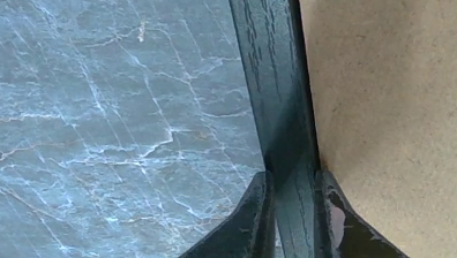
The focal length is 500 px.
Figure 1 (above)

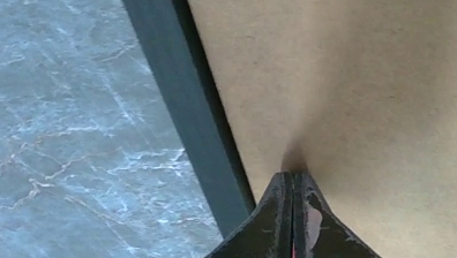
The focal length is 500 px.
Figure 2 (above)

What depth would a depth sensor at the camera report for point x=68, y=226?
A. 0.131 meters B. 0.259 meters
B
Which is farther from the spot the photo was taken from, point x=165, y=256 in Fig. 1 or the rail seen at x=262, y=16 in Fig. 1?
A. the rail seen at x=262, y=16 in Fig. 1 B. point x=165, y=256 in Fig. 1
B
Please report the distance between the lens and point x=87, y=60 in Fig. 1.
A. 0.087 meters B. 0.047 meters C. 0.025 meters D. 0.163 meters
D
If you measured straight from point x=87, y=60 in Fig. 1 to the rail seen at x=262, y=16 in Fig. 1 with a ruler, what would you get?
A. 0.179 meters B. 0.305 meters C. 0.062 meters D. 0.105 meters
C
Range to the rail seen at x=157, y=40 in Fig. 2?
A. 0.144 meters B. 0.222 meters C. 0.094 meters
A
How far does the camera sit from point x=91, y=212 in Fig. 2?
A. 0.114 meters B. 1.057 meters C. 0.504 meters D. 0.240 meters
D
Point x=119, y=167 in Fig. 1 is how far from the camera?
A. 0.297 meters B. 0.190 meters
B
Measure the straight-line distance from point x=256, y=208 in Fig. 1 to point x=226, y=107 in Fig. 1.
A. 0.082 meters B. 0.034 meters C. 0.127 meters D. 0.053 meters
D
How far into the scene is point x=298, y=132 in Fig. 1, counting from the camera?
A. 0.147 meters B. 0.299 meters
A
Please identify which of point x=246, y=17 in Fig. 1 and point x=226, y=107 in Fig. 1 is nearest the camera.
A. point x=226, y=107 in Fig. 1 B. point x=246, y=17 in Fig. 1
B
